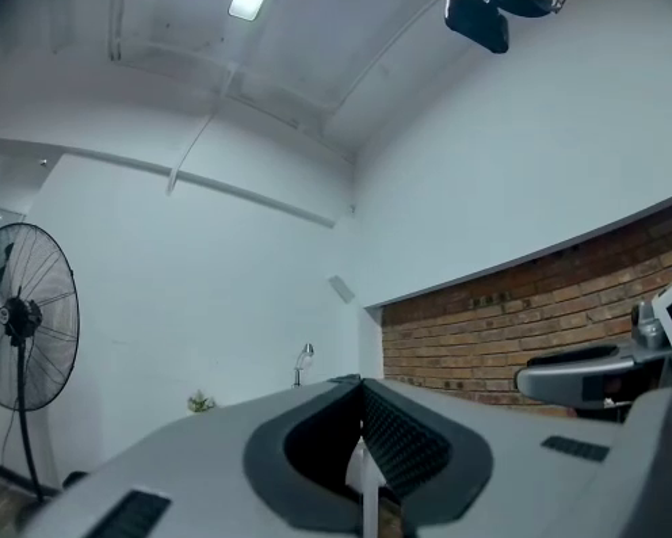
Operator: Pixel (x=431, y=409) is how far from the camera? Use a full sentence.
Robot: The photo places pixel (x=431, y=409) at a depth of 0.06m.
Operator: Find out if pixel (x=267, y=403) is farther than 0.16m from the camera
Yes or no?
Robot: No
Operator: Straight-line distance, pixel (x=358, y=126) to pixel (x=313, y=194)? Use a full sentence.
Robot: Going straight from pixel (x=358, y=126) to pixel (x=313, y=194) covers 0.92m.
